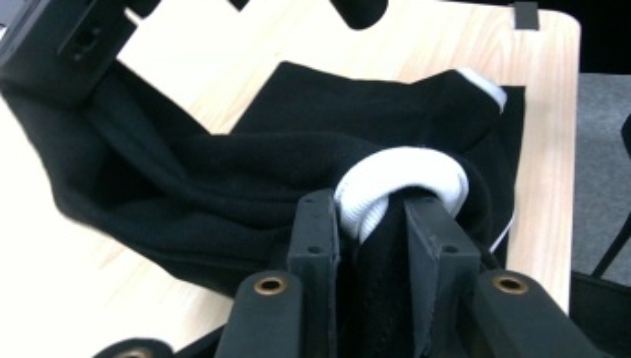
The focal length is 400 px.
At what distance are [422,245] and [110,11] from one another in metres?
0.12

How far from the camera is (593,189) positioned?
3.205ft

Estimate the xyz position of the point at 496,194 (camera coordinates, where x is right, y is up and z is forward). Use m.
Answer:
(0.113, -0.010, 0.240)

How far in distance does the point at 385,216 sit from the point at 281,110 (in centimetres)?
23.8

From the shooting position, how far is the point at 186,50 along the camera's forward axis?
39.8 cm

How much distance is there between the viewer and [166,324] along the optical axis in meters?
0.22

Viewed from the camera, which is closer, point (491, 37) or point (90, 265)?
point (90, 265)

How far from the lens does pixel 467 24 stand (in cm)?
37.2

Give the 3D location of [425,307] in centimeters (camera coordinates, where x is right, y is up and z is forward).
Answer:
(2.2, -2.6, 7.8)

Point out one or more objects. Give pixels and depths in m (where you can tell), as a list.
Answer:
- white ribbed cuff (403,181): 0.097 m
- black garment (248,170)

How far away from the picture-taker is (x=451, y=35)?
364mm

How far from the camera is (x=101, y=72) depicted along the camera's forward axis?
120 millimetres

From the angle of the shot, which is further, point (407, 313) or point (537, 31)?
point (537, 31)

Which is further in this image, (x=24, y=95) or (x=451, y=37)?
(x=451, y=37)

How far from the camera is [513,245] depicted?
22.1 centimetres

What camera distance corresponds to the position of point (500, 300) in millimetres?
63

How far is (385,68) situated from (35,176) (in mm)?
292

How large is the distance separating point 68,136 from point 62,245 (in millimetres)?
170
